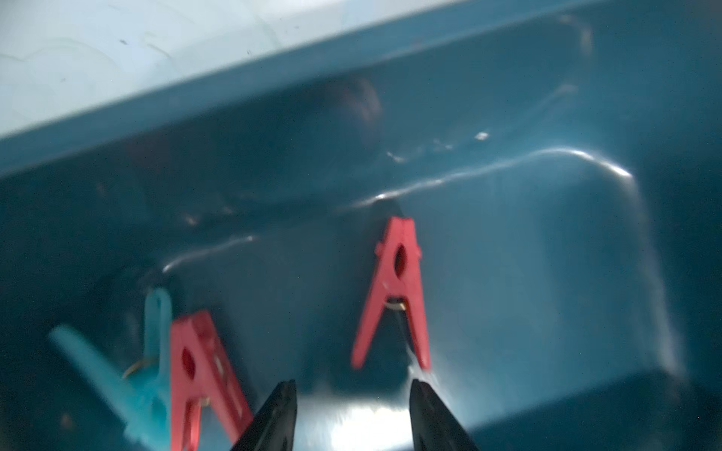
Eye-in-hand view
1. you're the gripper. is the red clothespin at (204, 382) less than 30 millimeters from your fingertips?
No
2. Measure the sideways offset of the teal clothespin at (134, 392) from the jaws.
It comes to 3.3 inches left.
